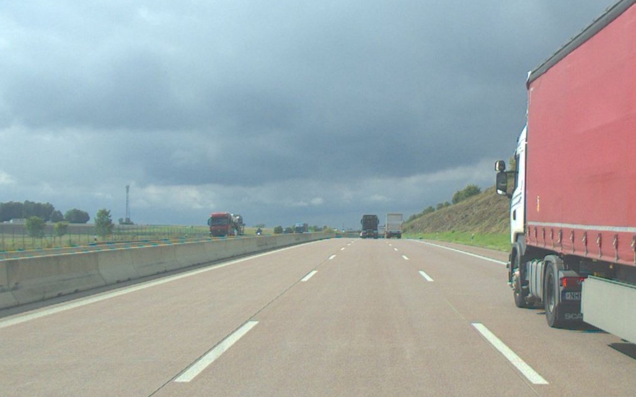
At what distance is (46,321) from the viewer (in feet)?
52.3

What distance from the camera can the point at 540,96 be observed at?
53.9ft

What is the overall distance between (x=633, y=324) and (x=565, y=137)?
4299mm

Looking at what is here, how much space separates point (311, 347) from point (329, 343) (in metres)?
0.56

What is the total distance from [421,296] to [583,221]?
855cm

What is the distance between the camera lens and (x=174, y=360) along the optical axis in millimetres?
11391

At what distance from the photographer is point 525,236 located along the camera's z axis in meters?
18.3

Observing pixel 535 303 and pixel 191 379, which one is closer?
pixel 191 379

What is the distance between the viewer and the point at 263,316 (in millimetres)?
16676

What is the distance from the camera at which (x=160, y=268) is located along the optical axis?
30.9 m

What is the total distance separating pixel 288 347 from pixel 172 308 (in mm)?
6279

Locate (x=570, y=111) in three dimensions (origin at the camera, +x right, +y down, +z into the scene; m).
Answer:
(3.57, -1.17, 13.95)

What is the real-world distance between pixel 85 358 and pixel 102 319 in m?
4.76

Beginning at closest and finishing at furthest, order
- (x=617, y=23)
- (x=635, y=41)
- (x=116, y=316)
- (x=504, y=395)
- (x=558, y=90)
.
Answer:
(x=504, y=395), (x=635, y=41), (x=617, y=23), (x=558, y=90), (x=116, y=316)

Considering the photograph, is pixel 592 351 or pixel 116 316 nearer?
pixel 592 351

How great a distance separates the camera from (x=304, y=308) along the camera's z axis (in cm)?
1820

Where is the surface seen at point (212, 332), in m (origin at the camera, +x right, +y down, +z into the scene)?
(-1.47, 1.80, 14.12)

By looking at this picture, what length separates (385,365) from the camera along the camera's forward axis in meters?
10.9

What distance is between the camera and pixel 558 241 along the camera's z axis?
48.0 feet

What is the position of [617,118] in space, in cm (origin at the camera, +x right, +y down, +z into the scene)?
(344, -88, 1130)

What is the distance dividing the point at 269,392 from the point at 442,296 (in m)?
12.5

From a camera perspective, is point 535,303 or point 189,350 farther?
point 535,303

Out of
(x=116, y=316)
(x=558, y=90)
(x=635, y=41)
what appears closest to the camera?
(x=635, y=41)
